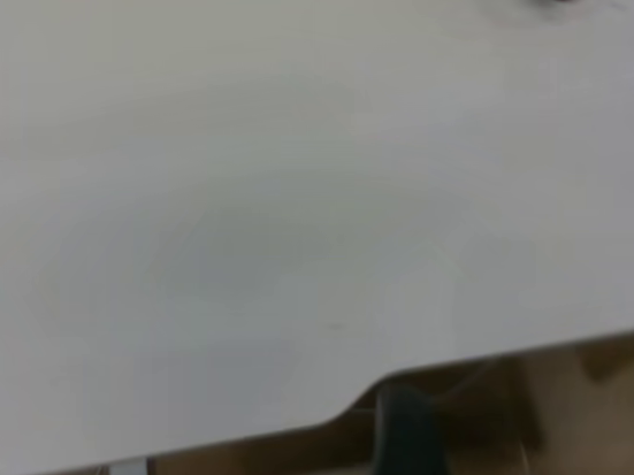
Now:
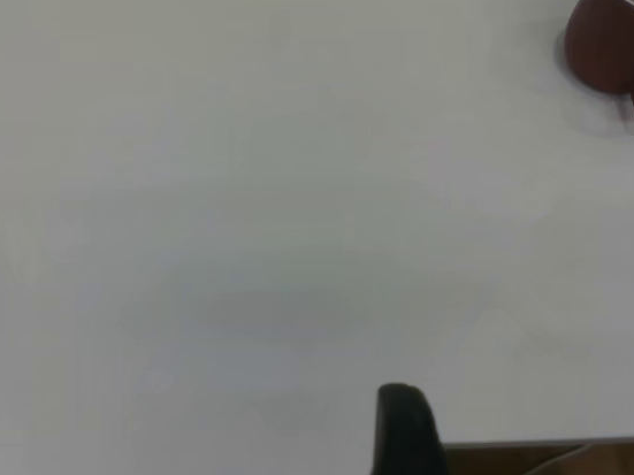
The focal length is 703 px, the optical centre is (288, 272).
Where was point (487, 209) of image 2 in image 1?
[426, 125]
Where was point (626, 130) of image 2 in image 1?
[560, 23]
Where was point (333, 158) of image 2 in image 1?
[261, 88]
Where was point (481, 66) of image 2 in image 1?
out of view
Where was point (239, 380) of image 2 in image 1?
[195, 336]
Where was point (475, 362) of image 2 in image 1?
[430, 286]
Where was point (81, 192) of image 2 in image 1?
out of view
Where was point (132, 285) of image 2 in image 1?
[68, 252]
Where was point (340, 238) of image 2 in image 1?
[279, 175]
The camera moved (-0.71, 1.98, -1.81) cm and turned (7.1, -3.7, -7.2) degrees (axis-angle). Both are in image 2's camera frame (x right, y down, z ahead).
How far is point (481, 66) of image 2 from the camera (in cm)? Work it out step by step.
Same point in image 1: out of view, so can't triangulate
Depth: about 58.5 cm
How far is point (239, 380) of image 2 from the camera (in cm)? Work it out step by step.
Same point in image 1: (195, 336)
Lens distortion: small
Corrected for the turn = (195, 336) rotated by (-7.1, 3.7, 7.2) degrees = (227, 415)
Disparity in y = 415 - 380 = 35 px
Pixels from centre = 415 - 272 = 143 px
Depth = (focal length * move down - pixels from centre * move ahead) / disparity = (703 * 1.98 - 143 * (-1.81)) / 35 = (1391.94 - (-258.83)) / 35 = 1650.77 / 35 = 47.2 cm
